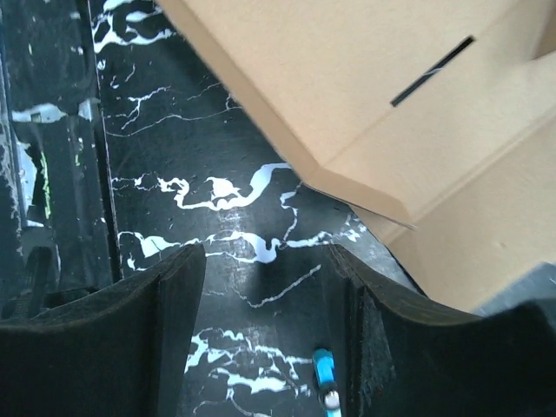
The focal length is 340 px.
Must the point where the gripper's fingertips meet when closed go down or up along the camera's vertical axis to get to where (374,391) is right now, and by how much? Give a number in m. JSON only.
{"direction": "down", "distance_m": 0.023}

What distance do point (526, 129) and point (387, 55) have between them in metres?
0.098

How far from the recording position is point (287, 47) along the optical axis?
224mm

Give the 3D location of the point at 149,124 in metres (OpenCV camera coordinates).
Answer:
(-0.090, -0.061, 0.239)

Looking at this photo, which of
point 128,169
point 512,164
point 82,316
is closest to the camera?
point 82,316

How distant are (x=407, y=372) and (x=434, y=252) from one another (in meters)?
0.173

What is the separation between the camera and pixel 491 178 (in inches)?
8.35

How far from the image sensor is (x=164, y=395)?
0.314 ft

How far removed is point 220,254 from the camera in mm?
229

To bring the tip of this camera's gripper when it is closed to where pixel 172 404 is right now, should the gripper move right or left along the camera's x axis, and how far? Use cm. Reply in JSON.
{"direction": "left", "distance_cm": 2.5}

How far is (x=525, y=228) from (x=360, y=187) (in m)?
0.104

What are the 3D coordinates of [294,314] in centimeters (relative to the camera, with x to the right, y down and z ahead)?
(1.1, 6.7, 22.3)

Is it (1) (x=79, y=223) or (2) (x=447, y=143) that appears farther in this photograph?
(1) (x=79, y=223)

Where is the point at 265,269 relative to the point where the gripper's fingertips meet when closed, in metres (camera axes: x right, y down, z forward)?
(-0.001, 0.022, 0.077)

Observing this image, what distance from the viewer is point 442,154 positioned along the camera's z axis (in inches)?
8.49

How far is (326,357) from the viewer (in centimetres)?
20.3

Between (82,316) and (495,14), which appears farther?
(495,14)

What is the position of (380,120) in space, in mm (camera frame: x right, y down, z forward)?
(65, -59, 220)

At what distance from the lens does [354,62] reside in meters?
0.221

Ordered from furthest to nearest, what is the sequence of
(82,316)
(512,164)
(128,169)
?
(128,169) > (512,164) > (82,316)

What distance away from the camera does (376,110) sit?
220mm

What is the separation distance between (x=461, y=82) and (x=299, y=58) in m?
0.105

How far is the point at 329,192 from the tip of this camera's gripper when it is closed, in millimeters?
72

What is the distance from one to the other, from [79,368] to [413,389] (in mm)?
57

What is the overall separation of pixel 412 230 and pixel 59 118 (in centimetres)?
25.9

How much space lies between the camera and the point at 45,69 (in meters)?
0.250

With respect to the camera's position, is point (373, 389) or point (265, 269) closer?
point (373, 389)
